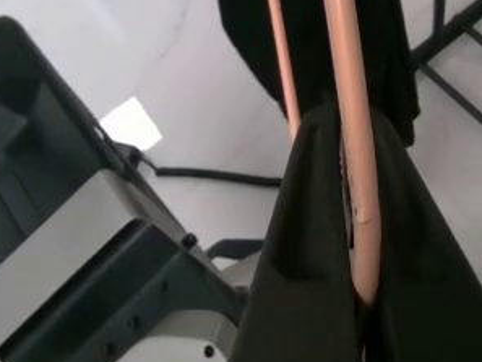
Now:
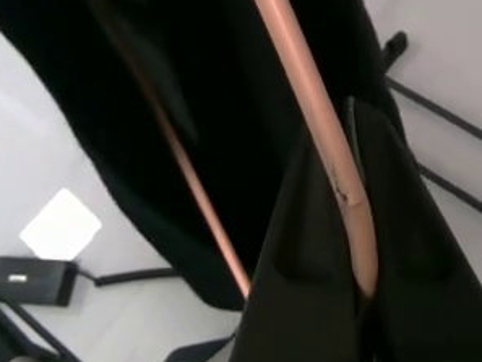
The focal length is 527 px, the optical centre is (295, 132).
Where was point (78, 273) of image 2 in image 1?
[142, 160]
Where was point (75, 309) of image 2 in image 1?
hidden
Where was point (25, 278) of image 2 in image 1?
hidden
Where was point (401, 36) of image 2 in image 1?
out of view
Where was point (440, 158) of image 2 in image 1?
out of view
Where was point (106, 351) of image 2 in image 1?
hidden
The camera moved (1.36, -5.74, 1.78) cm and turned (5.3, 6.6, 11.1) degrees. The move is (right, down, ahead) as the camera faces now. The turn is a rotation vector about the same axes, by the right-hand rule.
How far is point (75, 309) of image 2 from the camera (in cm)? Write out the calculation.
Same point in image 1: hidden, so can't triangulate
Depth by eye ≈ 113.2 cm
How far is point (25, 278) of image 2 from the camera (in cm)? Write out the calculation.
Same point in image 1: hidden, so can't triangulate
Depth by eye ≈ 115.6 cm
